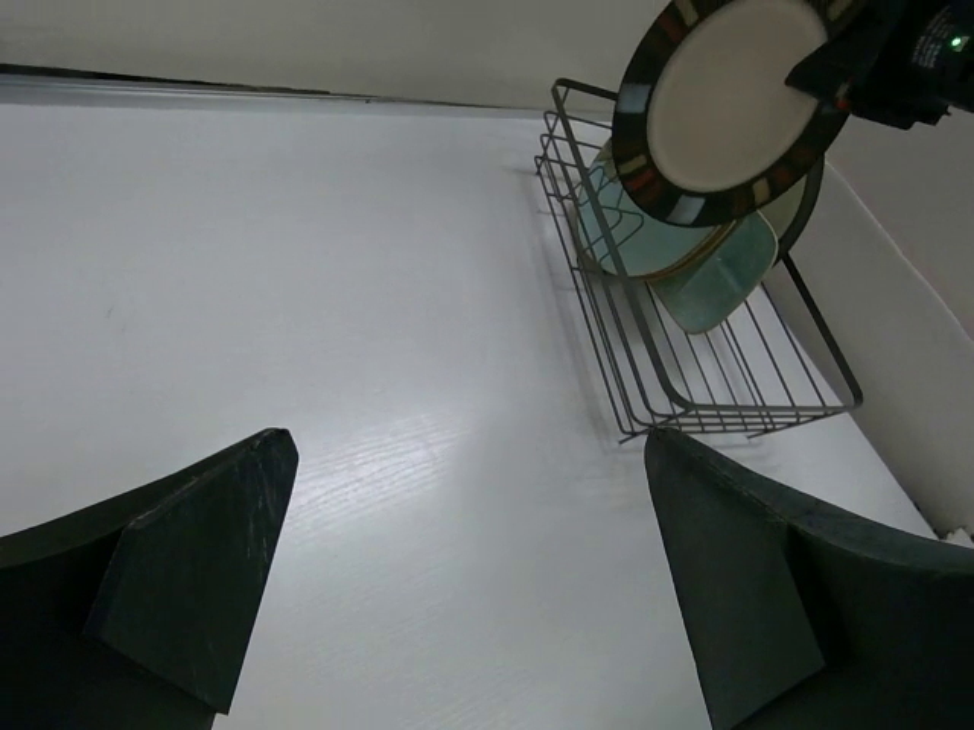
Operator: How far sideways must you move the gripper to be aligned with the plate located at x=705, y=155? Measure in millimetres.
Robot: I'd say 187 mm to the right.
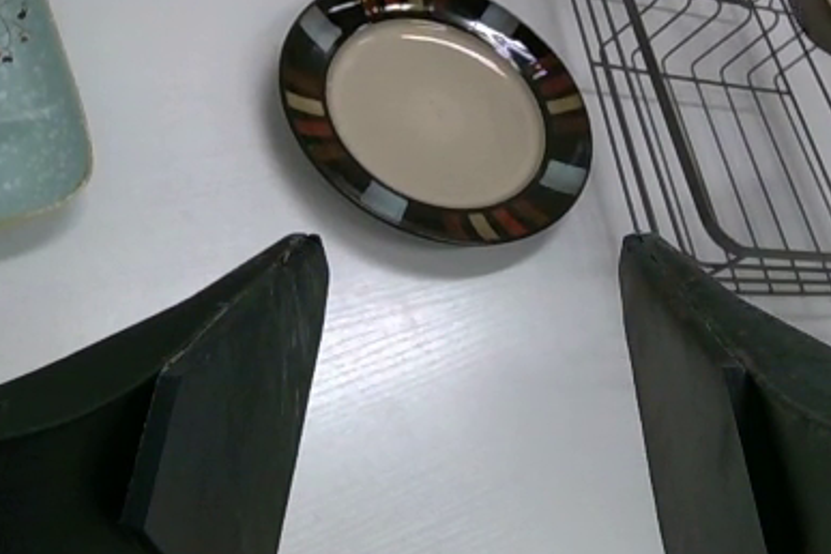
Operator: How far sideways must you move the gripper to be aligned with the plate located at x=432, y=106? Measure in millimetres.
Robot: I'd say 40 mm to the left.
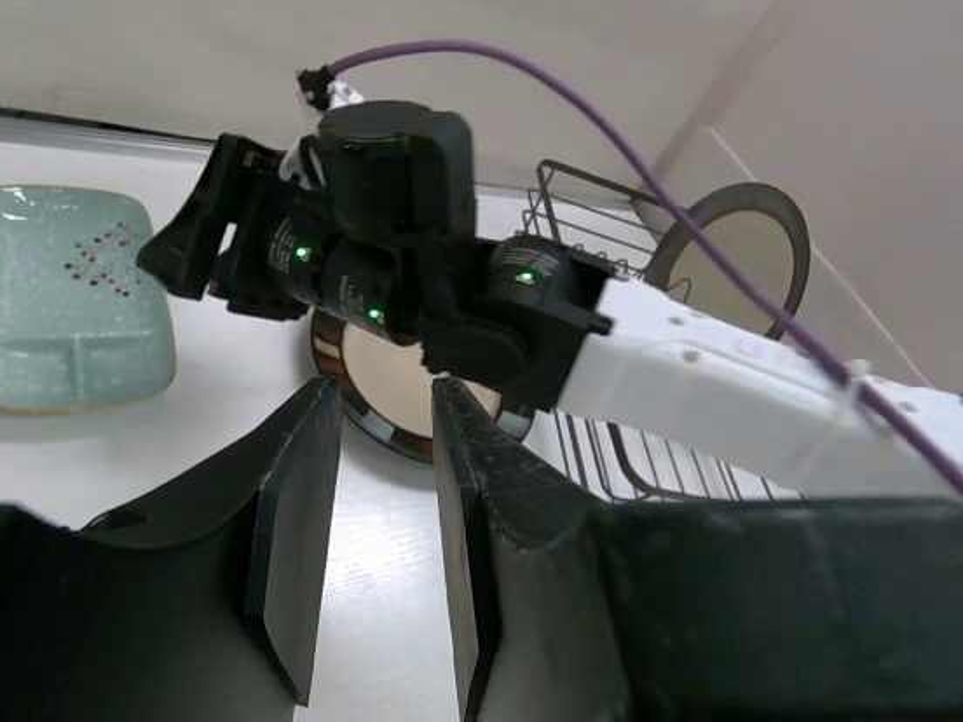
Operator: How far sideways must you move the gripper to be aligned with the plate located at x=68, y=328? Measure in millimetres.
Robot: I'd say 245 mm to the left.
